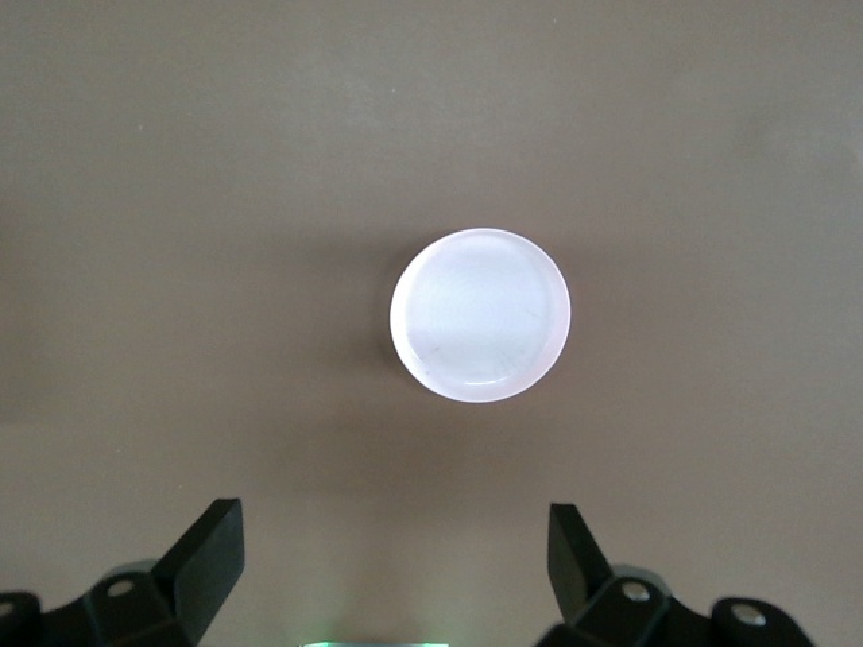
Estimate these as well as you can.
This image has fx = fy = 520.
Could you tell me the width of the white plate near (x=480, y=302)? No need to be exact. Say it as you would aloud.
Nineteen centimetres.
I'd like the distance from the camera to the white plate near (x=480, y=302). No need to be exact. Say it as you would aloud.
Fifty-five centimetres.
